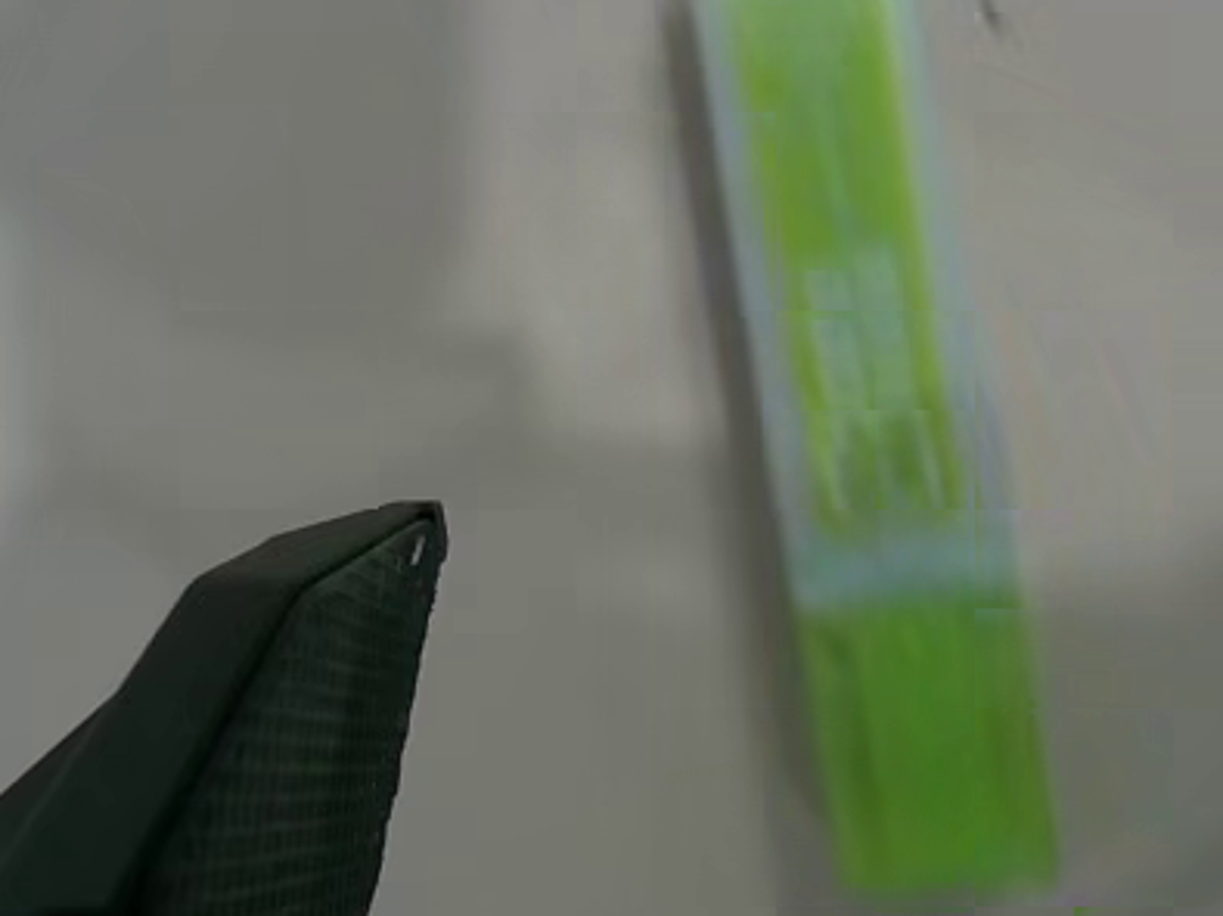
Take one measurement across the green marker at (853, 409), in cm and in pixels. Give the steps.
Actual size ≈ 2.7 cm
Endpoints: (761, 425), (978, 388)
Size in the image = sqrt((978 - 761)^2 + (425 - 388)^2) = 220 px
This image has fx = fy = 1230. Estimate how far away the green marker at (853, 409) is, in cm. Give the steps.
Depth = focal length * actual size / size in the image = 1230 * 2.7 / 220 = 15.1 cm
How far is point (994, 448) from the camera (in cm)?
15.0
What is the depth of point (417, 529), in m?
0.099
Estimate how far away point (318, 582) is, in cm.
7.9
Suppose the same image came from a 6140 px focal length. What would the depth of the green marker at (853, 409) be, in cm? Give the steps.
Depth = focal length * actual size / size in the image = 6140 * 2.7 / 220 = 75.4 cm
